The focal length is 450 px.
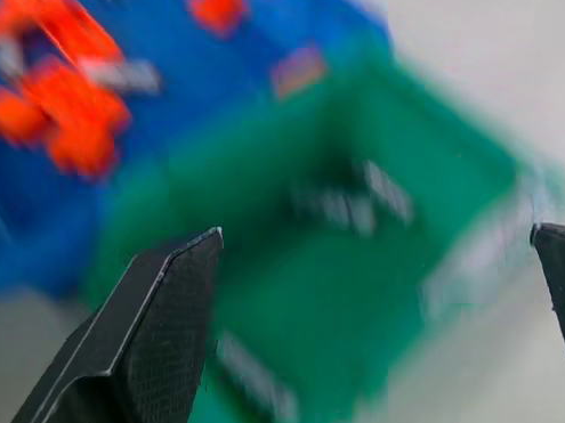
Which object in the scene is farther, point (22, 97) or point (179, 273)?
point (22, 97)

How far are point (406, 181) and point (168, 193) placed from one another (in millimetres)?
128

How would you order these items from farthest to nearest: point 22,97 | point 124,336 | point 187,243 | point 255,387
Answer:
point 22,97 > point 255,387 > point 187,243 > point 124,336

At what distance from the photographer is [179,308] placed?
0.075 meters

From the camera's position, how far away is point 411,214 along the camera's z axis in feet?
0.839

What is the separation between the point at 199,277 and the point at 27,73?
29.1 cm

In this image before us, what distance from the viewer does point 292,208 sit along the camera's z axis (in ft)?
0.857

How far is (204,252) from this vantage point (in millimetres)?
89

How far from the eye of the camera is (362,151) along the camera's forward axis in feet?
0.855

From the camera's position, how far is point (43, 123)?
11.28 inches

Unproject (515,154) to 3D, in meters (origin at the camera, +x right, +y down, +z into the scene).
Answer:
(0.103, -0.025, 0.192)

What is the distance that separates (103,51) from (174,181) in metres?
0.180

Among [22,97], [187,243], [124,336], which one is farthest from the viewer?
[22,97]

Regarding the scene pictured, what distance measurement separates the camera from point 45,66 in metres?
0.313

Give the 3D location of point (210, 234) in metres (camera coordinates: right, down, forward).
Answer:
(-0.015, 0.005, 0.095)

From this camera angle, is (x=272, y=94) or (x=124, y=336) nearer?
(x=124, y=336)

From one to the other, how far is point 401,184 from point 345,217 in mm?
37

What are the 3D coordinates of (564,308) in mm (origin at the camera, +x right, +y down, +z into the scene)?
(56, 19, 86)

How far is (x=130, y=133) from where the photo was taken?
283 millimetres

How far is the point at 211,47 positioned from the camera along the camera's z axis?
329 mm

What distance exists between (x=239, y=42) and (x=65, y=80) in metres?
0.120

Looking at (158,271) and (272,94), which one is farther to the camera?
(272,94)

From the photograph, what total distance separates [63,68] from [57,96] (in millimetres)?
26
